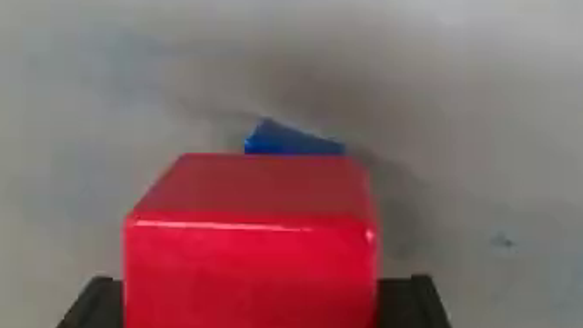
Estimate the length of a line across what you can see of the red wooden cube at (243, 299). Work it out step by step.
Actual size ≈ 4.4 cm
Edges: (125, 297), (375, 302)
Size in the image = √((375 − 125)² + (302 − 297)²) = 250 px
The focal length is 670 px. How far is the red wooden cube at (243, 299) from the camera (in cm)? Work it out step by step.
Distance = focal length × actual size / size in the image = 670 × 4.4 / 250 = 11.8 cm
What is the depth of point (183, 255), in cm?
11.6
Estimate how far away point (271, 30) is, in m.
0.229
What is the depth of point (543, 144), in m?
0.231
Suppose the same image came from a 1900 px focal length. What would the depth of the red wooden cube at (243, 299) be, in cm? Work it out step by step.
Distance = focal length × actual size / size in the image = 1900 × 4.4 / 250 = 33.4 cm
